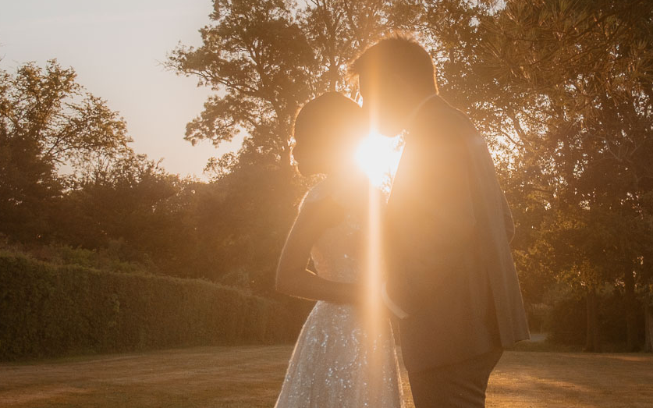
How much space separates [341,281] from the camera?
313cm

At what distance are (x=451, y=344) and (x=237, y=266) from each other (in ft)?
116

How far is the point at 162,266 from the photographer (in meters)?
37.6

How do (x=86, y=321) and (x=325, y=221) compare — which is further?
(x=86, y=321)

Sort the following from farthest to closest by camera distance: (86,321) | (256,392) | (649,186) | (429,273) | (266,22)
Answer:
1. (266,22)
2. (649,186)
3. (86,321)
4. (256,392)
5. (429,273)

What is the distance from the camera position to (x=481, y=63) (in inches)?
199

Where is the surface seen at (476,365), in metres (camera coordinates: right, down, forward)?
(0.53, 0.56, 2.68)

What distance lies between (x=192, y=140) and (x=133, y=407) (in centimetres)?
2860

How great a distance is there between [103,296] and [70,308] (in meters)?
1.54

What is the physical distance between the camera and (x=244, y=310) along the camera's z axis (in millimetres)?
30964

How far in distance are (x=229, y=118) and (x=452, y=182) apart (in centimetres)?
3470

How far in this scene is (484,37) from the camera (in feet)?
15.0

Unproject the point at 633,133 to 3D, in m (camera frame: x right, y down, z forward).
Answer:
(10.80, -2.47, 26.58)

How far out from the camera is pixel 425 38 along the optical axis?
471cm

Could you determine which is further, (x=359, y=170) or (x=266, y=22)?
(x=266, y=22)

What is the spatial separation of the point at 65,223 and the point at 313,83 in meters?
13.1

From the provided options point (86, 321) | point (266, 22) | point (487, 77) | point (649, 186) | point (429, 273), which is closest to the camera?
point (429, 273)

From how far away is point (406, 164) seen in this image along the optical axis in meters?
2.82

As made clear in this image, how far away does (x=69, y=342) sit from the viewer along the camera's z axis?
1981 cm

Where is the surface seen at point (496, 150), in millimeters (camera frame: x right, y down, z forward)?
(5102, -1588, 22857)

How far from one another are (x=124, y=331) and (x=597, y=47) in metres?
19.8

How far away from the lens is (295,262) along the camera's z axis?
120 inches

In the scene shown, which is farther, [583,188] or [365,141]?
[583,188]
